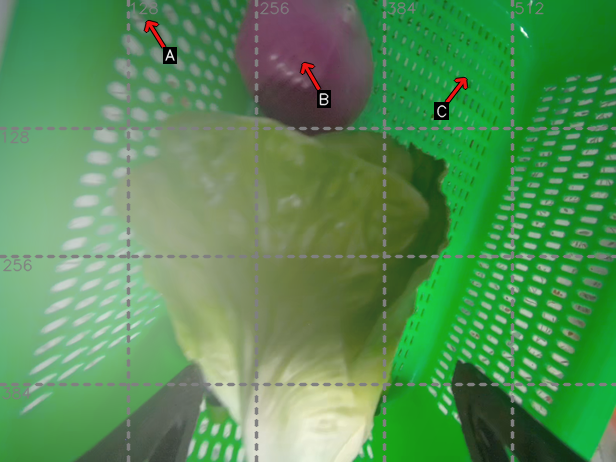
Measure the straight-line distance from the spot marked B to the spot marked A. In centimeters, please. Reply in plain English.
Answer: Straight-line distance, the spot marked B to the spot marked A: 5.7 centimetres.
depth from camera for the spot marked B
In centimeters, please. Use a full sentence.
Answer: In this image, the depth of the spot marked B is roughly 11.4 centimetres.
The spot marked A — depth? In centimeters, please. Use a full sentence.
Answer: The depth of the spot marked A is 9.4 centimetres.
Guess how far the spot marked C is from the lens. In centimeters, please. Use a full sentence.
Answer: The distance between the lens and the spot marked C is 18.6 centimetres.
